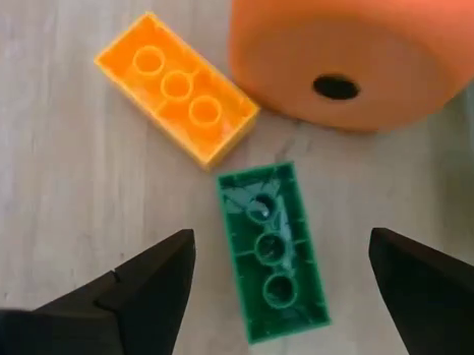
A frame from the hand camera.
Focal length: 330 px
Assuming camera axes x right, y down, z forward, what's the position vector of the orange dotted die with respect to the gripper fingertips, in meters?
(0.025, -0.059, -0.015)
